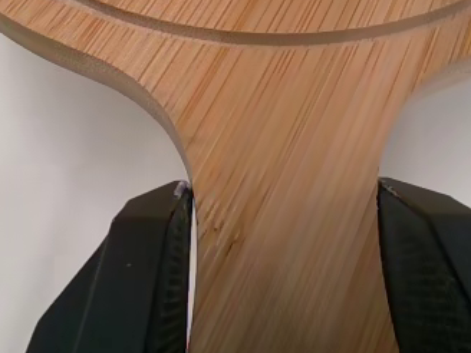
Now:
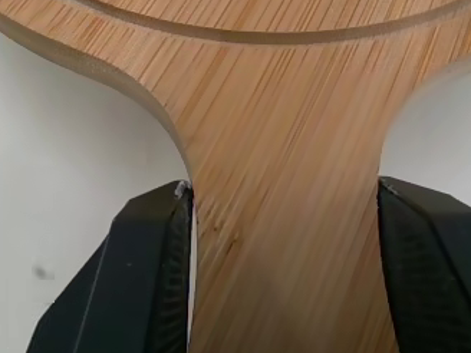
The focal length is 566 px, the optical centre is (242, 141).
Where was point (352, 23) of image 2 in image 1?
moved
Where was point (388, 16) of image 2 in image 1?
moved
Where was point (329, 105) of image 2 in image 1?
moved
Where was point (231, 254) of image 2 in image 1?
moved
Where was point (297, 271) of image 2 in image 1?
moved
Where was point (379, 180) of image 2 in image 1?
on the gripper
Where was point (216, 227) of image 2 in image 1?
moved
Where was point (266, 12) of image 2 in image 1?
moved
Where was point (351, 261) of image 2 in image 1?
moved
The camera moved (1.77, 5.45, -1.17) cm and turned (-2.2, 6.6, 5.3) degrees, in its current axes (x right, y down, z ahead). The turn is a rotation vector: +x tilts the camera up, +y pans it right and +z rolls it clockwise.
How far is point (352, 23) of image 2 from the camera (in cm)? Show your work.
Match in image 1: it moved, so can't triangulate
Estimated depth ≈ 11.3 cm
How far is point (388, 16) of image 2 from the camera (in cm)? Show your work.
Match in image 1: it moved, so can't triangulate
Estimated depth ≈ 11.4 cm
